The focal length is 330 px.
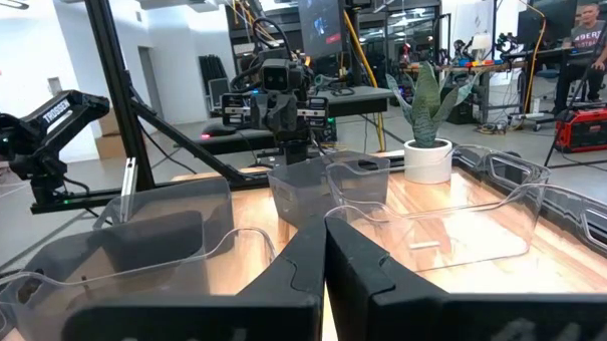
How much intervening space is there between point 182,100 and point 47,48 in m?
2.00

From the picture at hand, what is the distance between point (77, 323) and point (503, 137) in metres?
4.17

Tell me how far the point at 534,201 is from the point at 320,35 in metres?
0.92

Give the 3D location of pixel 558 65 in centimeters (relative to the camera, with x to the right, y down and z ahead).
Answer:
(278.1, -114.4, 357.9)

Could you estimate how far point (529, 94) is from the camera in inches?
144.72

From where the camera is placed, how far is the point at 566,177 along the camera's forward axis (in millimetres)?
2568

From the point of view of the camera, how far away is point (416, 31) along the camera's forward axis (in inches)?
190.49

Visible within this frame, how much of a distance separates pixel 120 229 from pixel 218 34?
18.507ft

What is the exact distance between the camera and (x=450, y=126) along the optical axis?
4.31m

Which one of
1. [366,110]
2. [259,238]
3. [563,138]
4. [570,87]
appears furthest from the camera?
[570,87]

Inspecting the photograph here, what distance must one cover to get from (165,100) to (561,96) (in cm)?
579.2

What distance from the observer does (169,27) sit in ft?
17.70

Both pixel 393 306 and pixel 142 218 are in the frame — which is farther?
pixel 142 218

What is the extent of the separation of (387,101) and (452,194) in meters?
0.57

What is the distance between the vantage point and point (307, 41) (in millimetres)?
1382

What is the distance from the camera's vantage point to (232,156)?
3.542ft

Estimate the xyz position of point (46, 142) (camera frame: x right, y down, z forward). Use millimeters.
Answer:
(-616, -66, 758)

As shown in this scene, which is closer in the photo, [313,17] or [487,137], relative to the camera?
[313,17]

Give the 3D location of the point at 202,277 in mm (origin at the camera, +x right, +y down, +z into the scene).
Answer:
(-112, 118, 357)

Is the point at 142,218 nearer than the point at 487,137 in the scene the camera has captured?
Yes

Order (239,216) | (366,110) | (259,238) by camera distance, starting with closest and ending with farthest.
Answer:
(259,238)
(239,216)
(366,110)

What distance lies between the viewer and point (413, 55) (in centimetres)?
493.0

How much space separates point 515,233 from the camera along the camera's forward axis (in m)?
0.47
